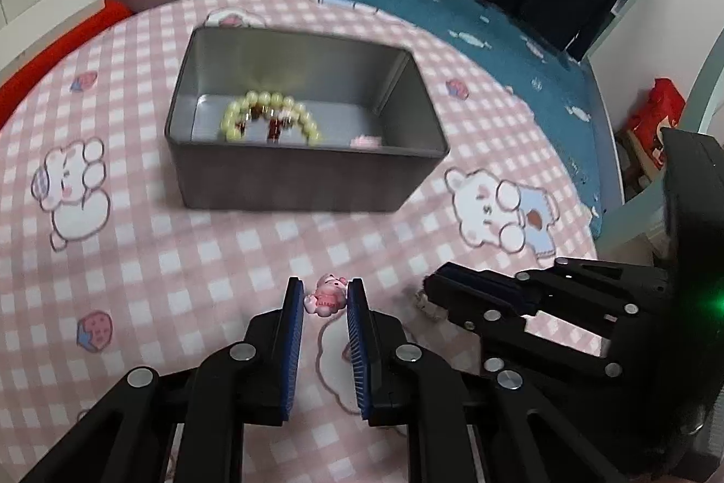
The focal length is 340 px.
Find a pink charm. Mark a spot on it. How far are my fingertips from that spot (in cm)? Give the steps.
Where the fingertips would meet: pixel (323, 291), depth ≈ 13.1 cm
Pink charm: pixel (328, 300), depth ≈ 12.2 cm
Forward = object depth - fingertip depth = 12.2 - 13.1 = -0.9 cm
Right of the fingertips ≈ 0.2 cm
Down from the fingertips ≈ 0.1 cm
Distance = sqrt(forward^2 + right^2 + down^2) = sqrt((-0.9)^2 + 0.2^2 + 0.1^2) = 0.9 cm
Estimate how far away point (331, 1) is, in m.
0.34
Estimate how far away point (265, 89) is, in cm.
23.3
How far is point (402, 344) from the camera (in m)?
0.09
